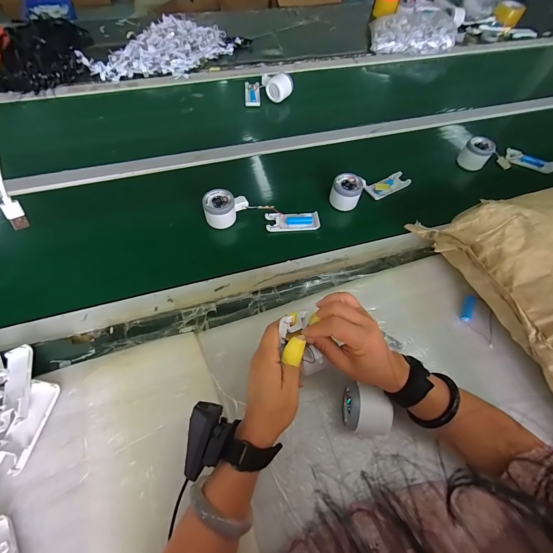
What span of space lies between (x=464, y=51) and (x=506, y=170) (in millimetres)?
623

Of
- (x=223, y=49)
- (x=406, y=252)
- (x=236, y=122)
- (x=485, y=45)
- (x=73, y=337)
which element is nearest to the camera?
(x=73, y=337)

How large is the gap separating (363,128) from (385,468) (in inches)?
28.62

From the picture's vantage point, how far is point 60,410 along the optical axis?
38.8cm

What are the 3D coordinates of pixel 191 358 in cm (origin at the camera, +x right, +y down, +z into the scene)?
(-12.5, 12.0, 43.0)

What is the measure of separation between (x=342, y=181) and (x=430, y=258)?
22.4cm

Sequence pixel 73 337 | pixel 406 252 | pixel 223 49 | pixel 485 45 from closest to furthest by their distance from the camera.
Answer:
pixel 73 337
pixel 406 252
pixel 223 49
pixel 485 45

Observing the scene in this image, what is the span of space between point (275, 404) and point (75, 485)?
10.49 inches

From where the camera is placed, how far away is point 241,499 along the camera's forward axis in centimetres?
30.6

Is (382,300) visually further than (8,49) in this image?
No

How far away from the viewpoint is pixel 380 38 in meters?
0.936

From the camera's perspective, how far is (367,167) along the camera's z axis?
2.546 ft

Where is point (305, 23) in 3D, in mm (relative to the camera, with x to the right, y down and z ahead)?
(103, -896, 1037)

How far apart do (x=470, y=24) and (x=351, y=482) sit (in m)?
1.457

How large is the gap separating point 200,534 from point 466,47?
1.444 meters

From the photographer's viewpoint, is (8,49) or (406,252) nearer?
(406,252)

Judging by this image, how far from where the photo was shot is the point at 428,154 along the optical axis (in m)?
0.720

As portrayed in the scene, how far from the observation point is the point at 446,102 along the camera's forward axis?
1.201m

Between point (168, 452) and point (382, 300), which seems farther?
point (382, 300)

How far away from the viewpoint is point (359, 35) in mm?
1046

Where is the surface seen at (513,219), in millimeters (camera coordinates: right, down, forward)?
(318, -77, 394)

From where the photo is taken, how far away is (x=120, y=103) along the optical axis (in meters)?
0.750

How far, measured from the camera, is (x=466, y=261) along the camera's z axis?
1.462ft
